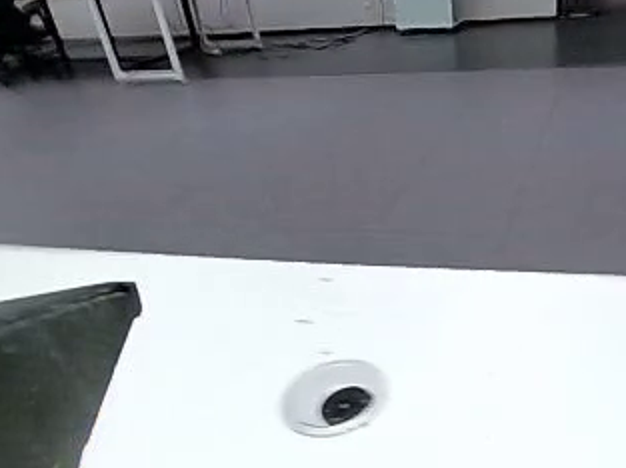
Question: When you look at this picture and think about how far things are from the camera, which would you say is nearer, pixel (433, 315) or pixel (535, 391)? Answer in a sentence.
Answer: The closer one is pixel (535, 391).

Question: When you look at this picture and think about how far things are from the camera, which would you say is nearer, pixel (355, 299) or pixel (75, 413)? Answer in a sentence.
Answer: The closer one is pixel (75, 413).

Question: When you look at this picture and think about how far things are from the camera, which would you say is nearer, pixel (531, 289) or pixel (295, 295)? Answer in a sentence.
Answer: The closer one is pixel (531, 289).

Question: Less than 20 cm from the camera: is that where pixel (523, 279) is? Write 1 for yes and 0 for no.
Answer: 0

